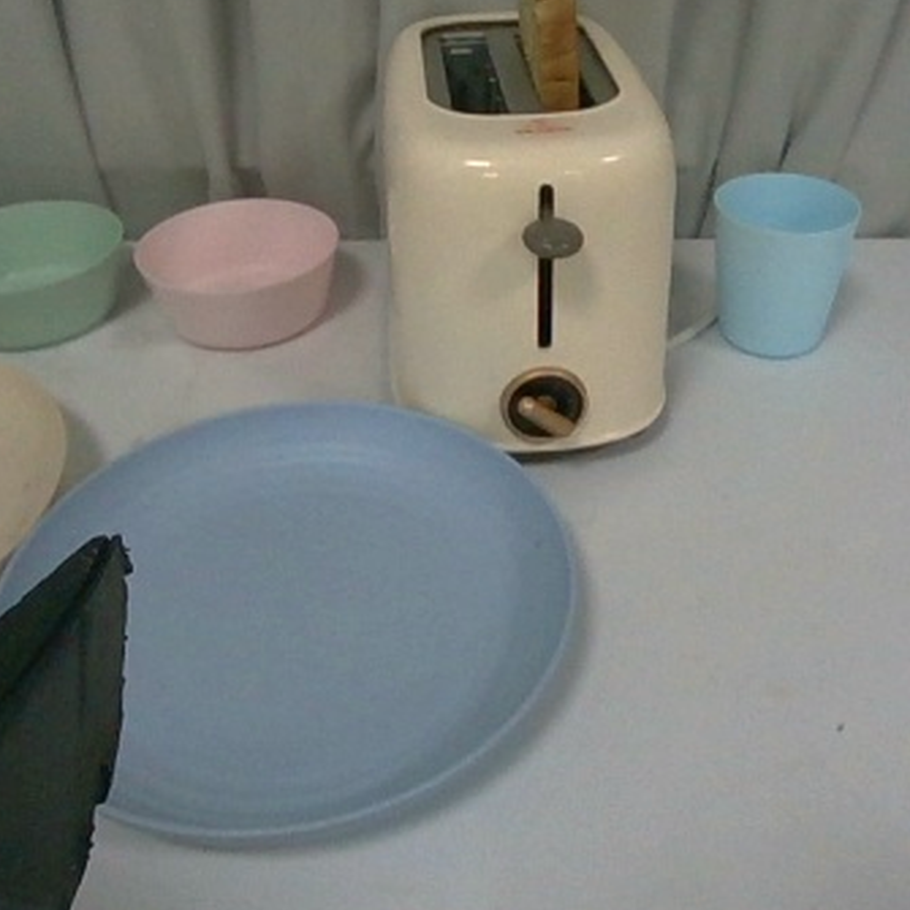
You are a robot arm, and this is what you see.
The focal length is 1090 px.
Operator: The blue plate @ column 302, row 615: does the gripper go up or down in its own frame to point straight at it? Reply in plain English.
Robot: Move down.
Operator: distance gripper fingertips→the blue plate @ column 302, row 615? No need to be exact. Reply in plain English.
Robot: 35 centimetres, roughly.
